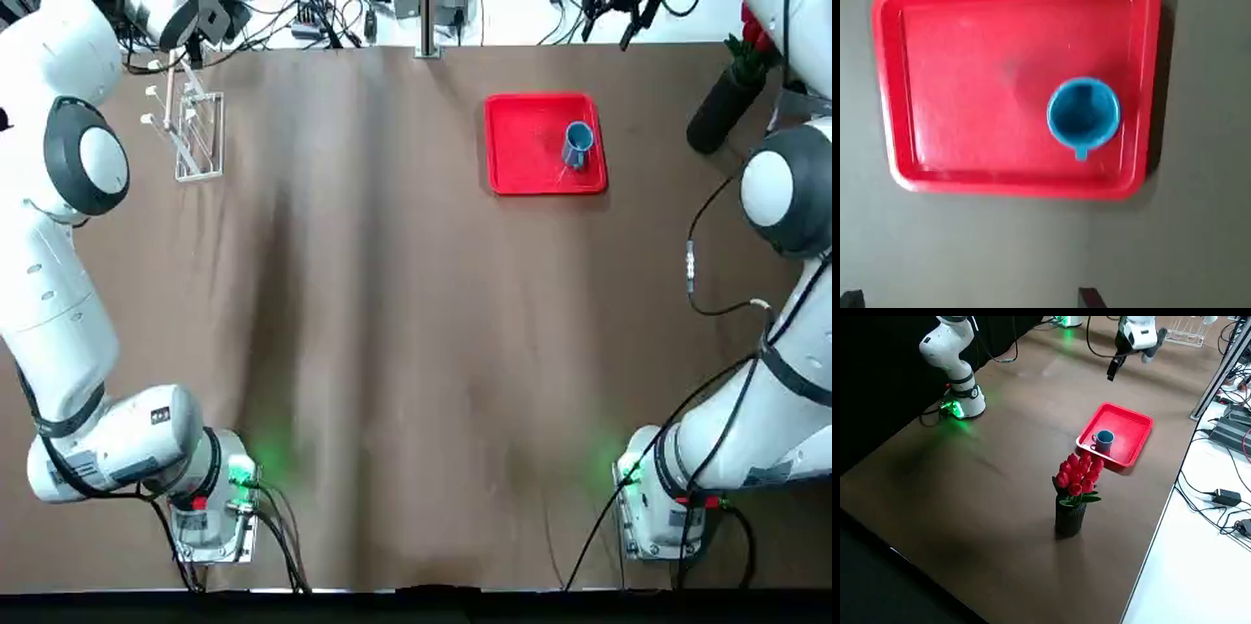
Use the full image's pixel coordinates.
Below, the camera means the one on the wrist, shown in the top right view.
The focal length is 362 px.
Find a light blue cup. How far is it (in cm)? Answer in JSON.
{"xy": [1082, 114], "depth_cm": 44.5}
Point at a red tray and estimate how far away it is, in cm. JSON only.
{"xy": [974, 81], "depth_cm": 46.5}
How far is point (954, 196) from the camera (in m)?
0.521
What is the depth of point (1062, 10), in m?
0.418
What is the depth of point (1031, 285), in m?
0.537
